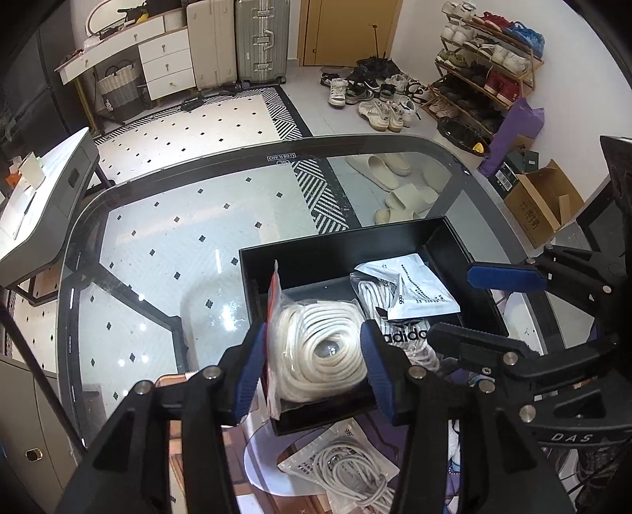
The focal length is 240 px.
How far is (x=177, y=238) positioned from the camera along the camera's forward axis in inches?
27.67

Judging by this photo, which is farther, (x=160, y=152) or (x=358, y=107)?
(x=358, y=107)

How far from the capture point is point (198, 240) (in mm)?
707

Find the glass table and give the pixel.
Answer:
[166,245]

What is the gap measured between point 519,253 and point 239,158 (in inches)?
17.65

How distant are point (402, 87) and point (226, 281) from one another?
1792 millimetres

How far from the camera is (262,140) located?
0.971 m

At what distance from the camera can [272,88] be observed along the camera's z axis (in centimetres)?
129.5

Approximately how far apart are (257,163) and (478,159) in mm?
825

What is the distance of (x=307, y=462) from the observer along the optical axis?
129mm

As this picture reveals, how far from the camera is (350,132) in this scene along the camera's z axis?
1062 mm

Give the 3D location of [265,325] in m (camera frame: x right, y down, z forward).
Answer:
(-0.024, 0.031, 0.114)

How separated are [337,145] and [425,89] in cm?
165.4

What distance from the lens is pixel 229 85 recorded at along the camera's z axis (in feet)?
4.029

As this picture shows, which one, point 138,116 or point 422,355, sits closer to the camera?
point 422,355

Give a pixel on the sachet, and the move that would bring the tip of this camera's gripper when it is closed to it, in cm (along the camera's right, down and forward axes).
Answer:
(415, 289), offset (8.3, -1.3, 5.6)

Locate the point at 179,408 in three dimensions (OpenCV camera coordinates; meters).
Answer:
(-0.045, 0.049, 0.061)

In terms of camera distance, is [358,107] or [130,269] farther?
[358,107]

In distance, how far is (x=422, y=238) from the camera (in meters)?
0.200

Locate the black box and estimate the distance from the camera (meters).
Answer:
(300,257), 0.174 meters
